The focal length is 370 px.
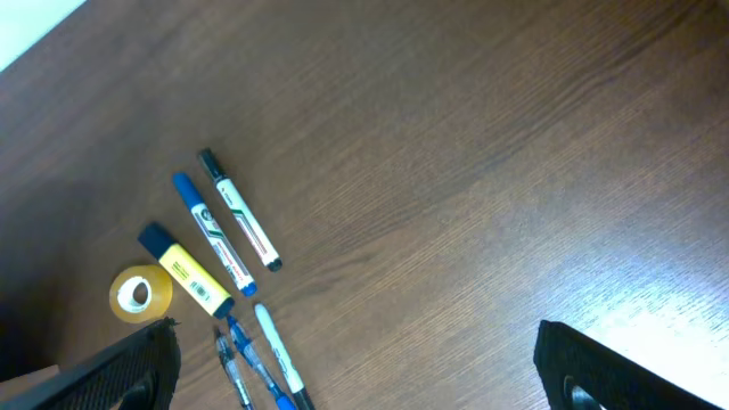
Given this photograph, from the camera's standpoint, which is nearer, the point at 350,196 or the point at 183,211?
the point at 350,196

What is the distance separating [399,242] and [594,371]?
0.268 metres

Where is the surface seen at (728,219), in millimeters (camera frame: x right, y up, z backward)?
(303, -13, -302)

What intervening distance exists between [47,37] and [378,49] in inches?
15.08

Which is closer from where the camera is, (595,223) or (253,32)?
(595,223)

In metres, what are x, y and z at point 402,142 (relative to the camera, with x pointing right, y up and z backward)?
(0.039, 0.057, -0.348)

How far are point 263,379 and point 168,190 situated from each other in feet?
0.693

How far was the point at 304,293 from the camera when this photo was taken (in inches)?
13.73

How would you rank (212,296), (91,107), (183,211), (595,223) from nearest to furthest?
(595,223) < (212,296) < (183,211) < (91,107)

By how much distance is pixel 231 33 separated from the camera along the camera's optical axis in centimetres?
38.5

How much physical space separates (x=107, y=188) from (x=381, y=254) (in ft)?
0.981

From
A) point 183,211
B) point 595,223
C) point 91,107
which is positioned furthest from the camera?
point 91,107

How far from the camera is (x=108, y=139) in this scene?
15.56 inches

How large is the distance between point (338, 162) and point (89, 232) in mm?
278

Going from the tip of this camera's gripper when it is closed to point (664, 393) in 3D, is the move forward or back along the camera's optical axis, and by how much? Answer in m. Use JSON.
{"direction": "back", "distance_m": 0.035}

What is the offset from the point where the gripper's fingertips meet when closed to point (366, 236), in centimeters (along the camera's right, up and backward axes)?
(0.5, 0.4, -25.0)

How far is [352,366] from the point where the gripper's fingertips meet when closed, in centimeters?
26.7

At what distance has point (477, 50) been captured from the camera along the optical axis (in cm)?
34.6

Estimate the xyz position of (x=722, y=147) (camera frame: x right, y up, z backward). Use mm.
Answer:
(304, 47, -308)

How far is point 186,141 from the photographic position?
1.251 ft

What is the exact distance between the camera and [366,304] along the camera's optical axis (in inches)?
13.37

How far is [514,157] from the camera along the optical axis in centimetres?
33.2

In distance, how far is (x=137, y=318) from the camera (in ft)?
1.169

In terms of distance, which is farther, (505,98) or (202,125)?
(202,125)

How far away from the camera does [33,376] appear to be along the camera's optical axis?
1.193 feet

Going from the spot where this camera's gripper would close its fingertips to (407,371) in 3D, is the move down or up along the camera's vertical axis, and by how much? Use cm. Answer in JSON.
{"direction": "down", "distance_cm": 11.5}

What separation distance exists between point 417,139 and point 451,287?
0.139 meters
